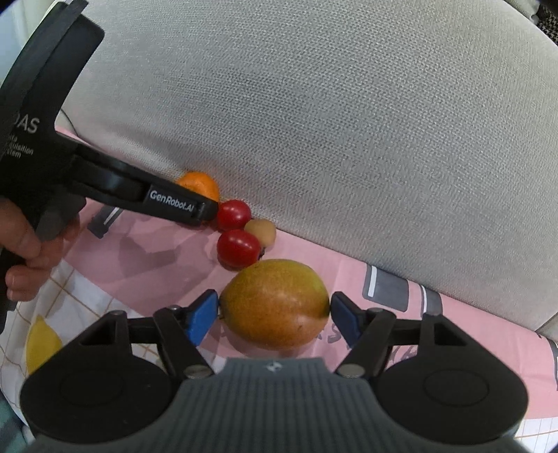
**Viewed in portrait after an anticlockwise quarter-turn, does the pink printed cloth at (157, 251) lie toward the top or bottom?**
bottom

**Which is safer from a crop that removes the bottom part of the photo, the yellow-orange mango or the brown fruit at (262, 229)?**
the brown fruit

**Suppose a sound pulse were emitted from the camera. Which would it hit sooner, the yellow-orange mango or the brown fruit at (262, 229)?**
the yellow-orange mango

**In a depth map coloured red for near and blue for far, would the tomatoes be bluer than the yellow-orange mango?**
yes

